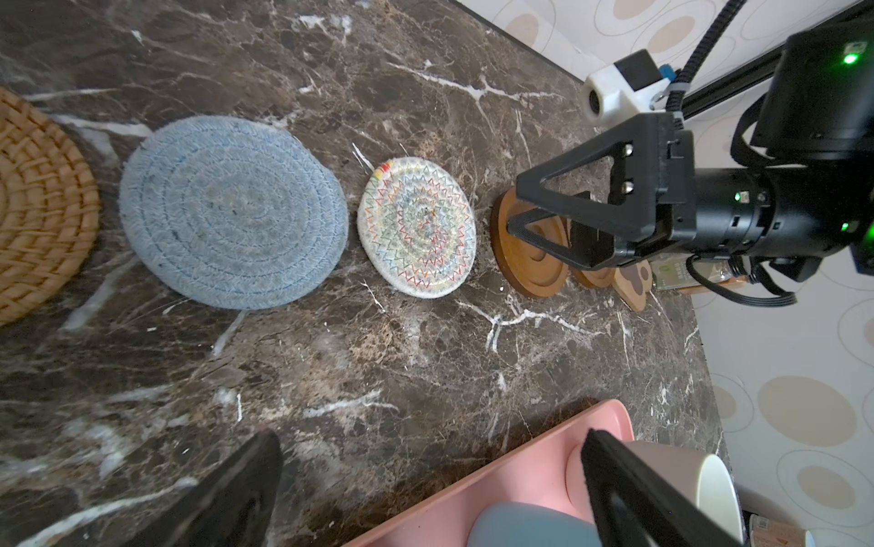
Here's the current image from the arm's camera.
**what correction lines the end effector up with the blue-grey woven round coaster near <235, 215>? horizontal and vertical
[cm]**
left: 10.5; up: 4.0

**How far is the blue-grey woven round coaster near <235, 215> from where the picture was taken? [cm]**
16.6

**Determine the left-right offset of the wooden disc near <535, 272> from the fingertips. [cm]**
right: 10.4

**How far ahead along the tool axis is the wooden disc near <535, 272> from the TCP? [cm]**
20.8

